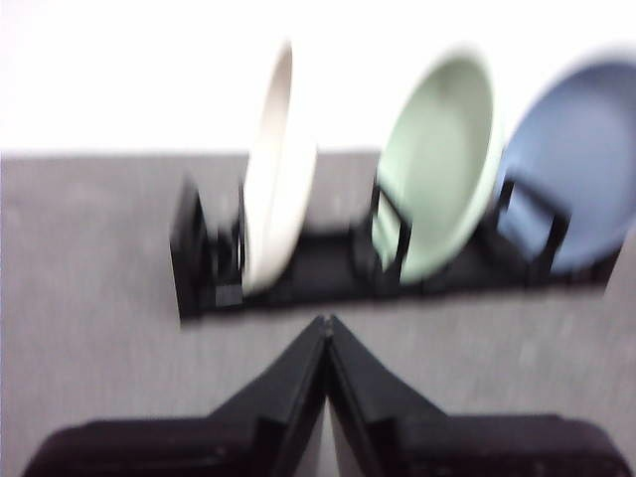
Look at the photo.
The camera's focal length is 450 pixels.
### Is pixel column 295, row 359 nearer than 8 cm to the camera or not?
no

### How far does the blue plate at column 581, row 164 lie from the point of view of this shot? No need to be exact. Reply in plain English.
The photo places the blue plate at column 581, row 164 at a depth of 45 cm.

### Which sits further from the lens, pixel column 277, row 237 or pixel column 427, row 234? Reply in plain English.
Measured from the camera, the farther of pixel column 427, row 234 and pixel column 277, row 237 is pixel column 427, row 234.

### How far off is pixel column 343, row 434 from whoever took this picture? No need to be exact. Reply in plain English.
From the lens, pixel column 343, row 434 is about 10 cm away.

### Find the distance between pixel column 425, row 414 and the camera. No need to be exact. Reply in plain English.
The z-distance from the camera to pixel column 425, row 414 is 8 cm.

